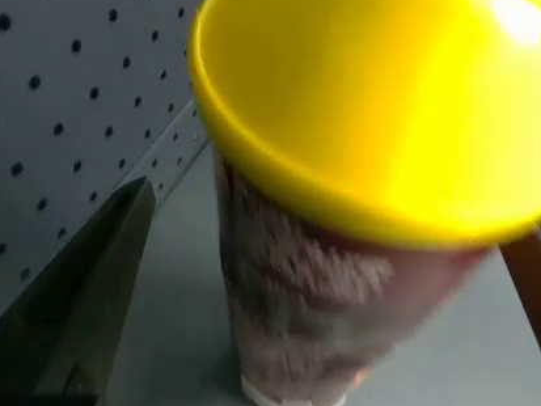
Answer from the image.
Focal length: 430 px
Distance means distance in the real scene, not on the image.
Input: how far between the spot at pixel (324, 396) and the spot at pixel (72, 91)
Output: approx 0.169 meters
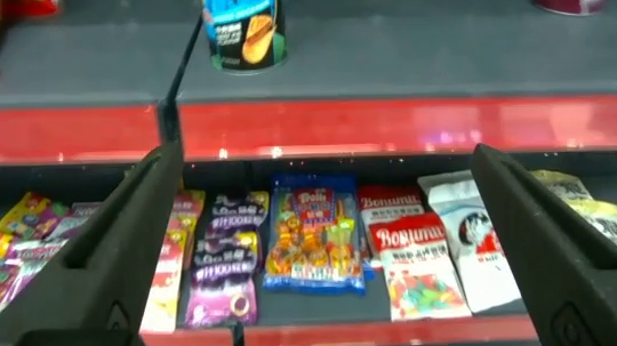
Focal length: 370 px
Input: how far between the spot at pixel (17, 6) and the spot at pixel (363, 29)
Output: approx 0.371 meters
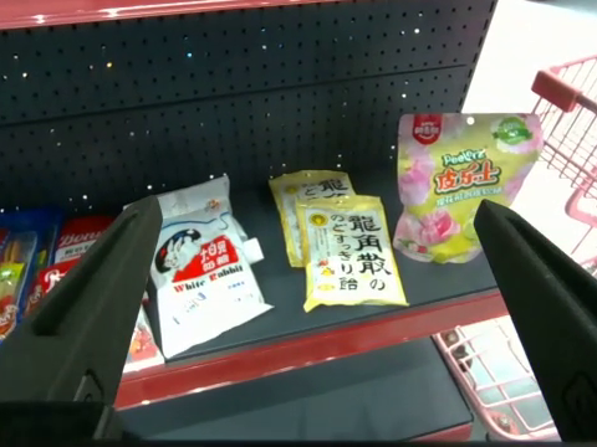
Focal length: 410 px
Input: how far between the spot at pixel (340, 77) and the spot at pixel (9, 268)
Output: approx 0.517 meters
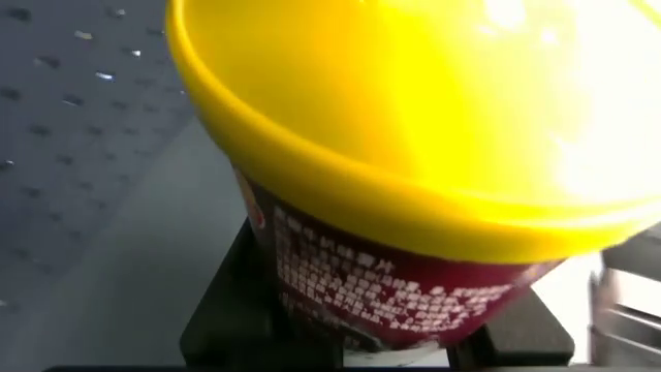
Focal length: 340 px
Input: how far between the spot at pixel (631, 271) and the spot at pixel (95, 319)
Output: approx 0.592 meters
